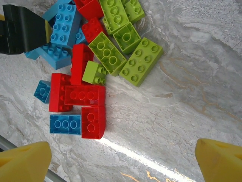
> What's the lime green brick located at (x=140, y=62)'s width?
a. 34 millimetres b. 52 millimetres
a
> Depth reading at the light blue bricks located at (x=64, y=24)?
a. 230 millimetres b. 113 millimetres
a
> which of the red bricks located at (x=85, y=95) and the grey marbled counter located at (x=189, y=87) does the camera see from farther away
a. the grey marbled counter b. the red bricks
b
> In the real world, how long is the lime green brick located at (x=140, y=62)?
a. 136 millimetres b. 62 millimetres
b
